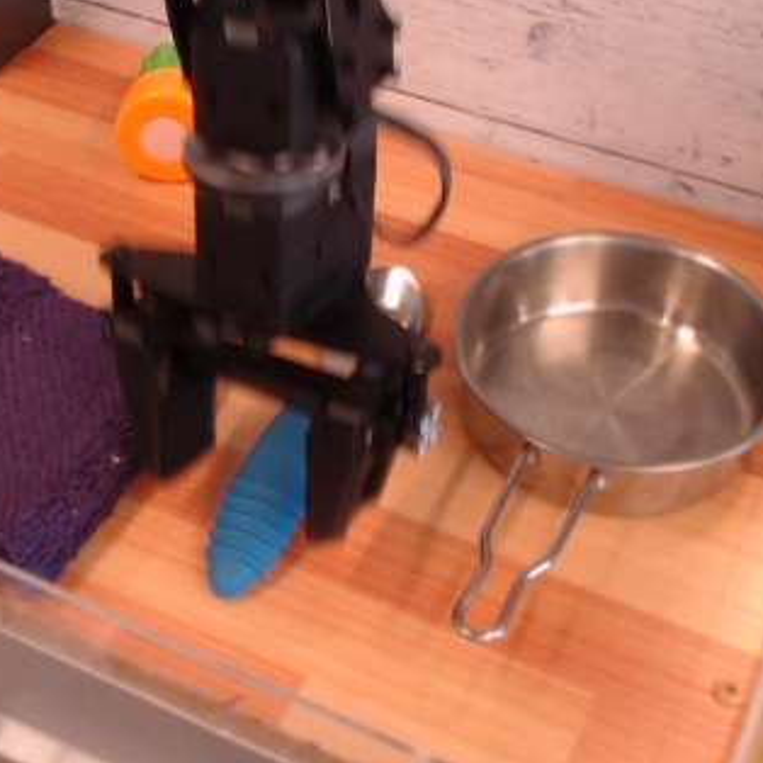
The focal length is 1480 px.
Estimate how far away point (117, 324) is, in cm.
40.5
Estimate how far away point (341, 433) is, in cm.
37.6
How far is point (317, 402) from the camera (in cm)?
38.9
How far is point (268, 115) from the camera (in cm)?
34.5
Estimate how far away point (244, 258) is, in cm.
37.0
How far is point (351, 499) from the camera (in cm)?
38.8
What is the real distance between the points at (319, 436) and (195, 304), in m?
0.047
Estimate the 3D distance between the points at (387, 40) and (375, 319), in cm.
7.0
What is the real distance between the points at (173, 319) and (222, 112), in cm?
7.9
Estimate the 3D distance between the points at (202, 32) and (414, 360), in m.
0.094
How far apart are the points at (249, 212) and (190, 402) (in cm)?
8.3
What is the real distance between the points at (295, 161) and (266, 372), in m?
0.068
